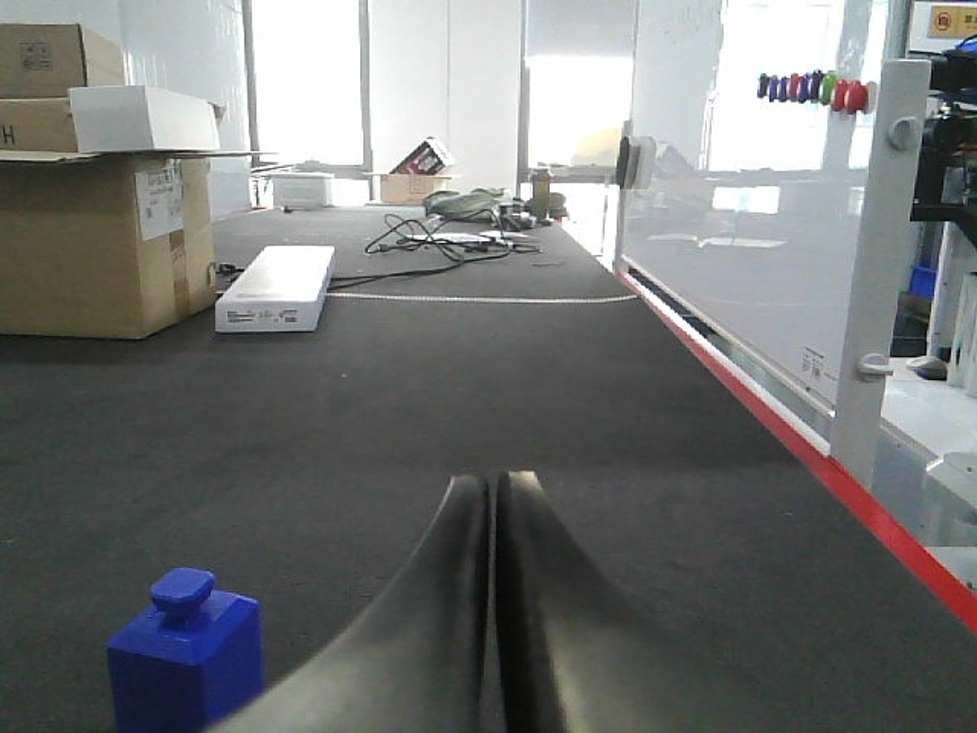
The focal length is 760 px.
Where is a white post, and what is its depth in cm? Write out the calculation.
Pixel: (873, 275)
Opposite edges: (854, 267), (908, 275)
Size in the image = sqrt((908 - 854)^2 + (275 - 267)^2) = 55 px
True size: about 4.5 cm
Distance = focal length * true size / size in the image = 760 * 4.5 / 55 = 62.2 cm
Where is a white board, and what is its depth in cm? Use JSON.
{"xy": [733, 260], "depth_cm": 101.2}
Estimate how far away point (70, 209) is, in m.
0.97
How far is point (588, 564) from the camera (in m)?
0.09
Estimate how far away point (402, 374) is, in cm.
89.9
